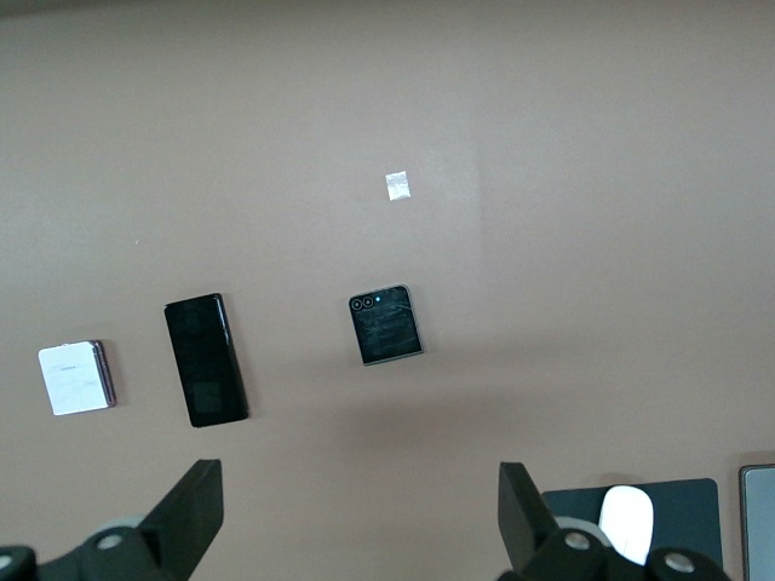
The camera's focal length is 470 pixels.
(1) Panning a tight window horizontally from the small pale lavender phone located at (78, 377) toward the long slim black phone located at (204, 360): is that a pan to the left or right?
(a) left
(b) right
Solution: (b)
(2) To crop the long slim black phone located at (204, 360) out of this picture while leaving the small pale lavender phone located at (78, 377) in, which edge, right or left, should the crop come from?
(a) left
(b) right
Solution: (b)
